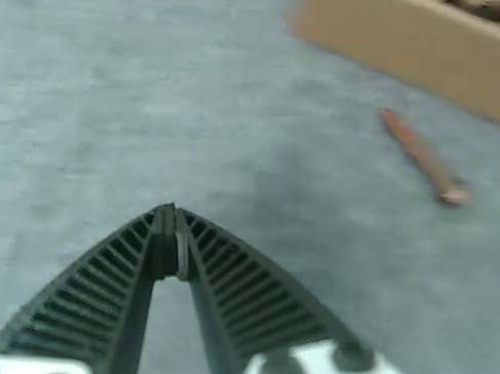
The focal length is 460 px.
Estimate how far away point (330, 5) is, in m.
0.300
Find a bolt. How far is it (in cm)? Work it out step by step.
Location: (421, 158)
Edges: (381, 112), (461, 204)
Span in pixels = √((461 − 381)² + (204 − 112)²) = 122 px
Real span ≈ 7.5 cm
Distance = focal length × real span ÷ span in pixels = 460 × 7.5 ÷ 122 = 28.3 cm
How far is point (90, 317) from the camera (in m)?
0.085
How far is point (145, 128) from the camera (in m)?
0.289
